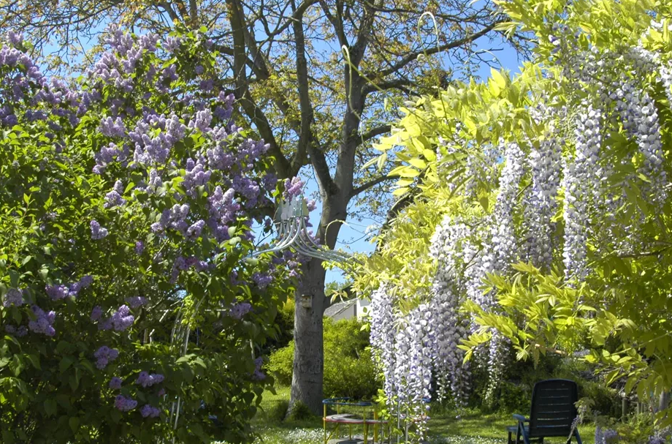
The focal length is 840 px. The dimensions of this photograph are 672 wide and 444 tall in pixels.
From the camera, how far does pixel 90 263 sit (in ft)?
12.1

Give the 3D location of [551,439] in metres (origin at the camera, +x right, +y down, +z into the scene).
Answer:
(2.57, 2.60, 9.95)

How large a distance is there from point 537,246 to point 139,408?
1700 mm

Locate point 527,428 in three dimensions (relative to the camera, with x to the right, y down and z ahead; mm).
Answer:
(1976, 2130, 8619)

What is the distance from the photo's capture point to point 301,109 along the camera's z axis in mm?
11060

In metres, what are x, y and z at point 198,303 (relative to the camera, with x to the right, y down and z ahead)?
(-0.60, 0.35, 3.66)

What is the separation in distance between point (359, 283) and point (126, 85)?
1.75 m

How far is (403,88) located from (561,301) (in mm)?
8791

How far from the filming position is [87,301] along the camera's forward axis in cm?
355

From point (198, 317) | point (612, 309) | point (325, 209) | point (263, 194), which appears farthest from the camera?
point (325, 209)

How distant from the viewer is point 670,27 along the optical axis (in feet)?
7.64

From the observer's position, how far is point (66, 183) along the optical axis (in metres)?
3.63

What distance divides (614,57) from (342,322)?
14.1 meters

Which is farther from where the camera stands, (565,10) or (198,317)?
(198,317)

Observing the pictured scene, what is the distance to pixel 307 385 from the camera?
11.6m

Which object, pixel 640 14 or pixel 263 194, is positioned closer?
pixel 640 14

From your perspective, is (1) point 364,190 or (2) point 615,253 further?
(1) point 364,190

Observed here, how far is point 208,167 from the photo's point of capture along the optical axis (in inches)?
164

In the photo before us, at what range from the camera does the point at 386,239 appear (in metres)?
3.87

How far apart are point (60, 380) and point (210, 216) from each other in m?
0.95

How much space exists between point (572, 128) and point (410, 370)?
78.8 inches

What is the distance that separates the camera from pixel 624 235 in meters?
2.60

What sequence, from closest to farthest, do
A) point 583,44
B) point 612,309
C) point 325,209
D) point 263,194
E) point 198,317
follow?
1. point 583,44
2. point 612,309
3. point 198,317
4. point 263,194
5. point 325,209
